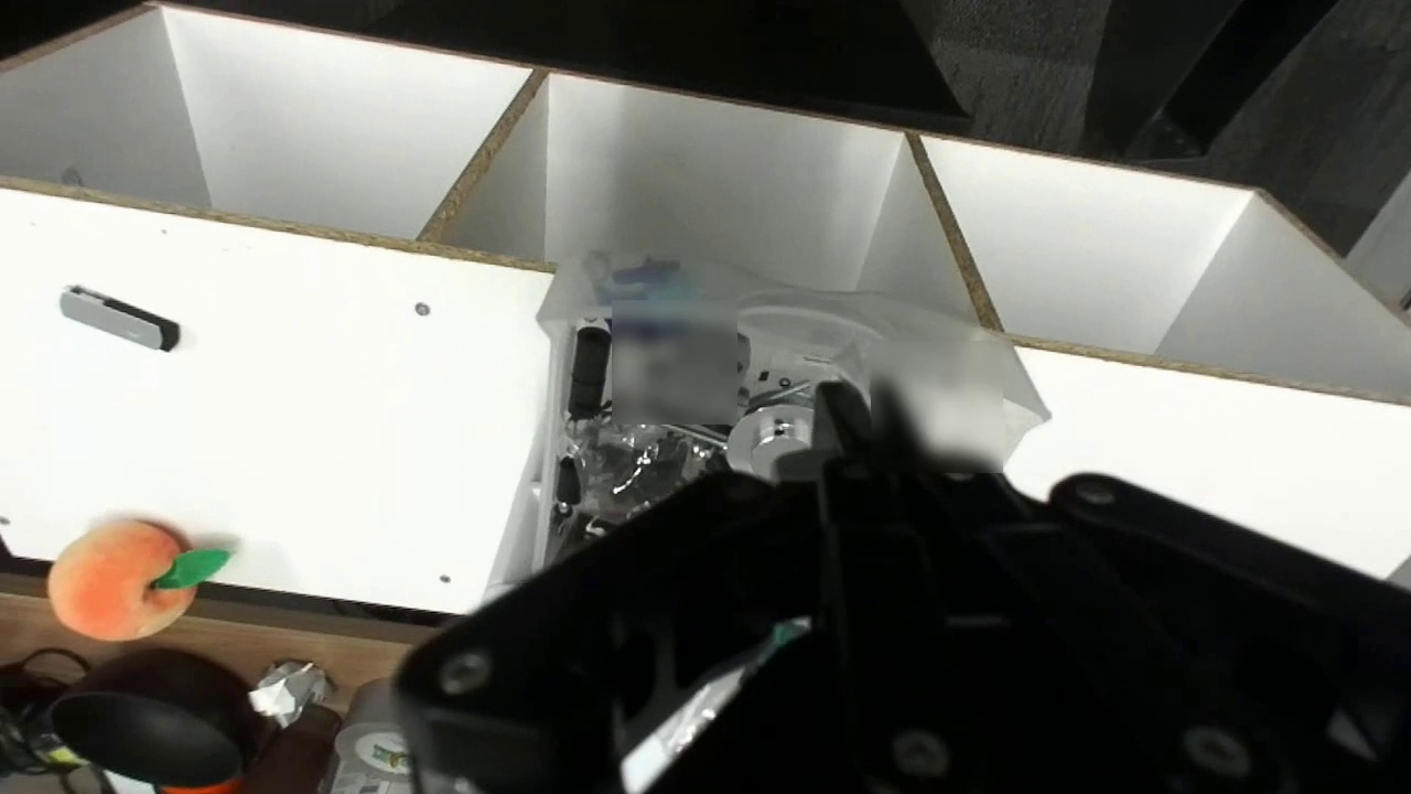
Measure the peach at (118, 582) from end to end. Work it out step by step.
True size ~ 7.4 cm
Edge pixels: (102, 526), (135, 639)
Apparent size = sqrt((135 - 102)**2 + (639 - 526)**2) = 118 px
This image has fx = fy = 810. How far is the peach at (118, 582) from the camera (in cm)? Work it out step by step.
Depth = focal length * true size / apparent size = 810 * 7.4 / 118 = 50.8 cm
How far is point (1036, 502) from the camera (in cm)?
12.6
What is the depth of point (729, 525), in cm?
11.1
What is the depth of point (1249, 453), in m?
0.464
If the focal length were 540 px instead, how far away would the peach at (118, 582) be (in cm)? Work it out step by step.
Depth = focal length * true size / apparent size = 540 * 7.4 / 118 = 33.9 cm
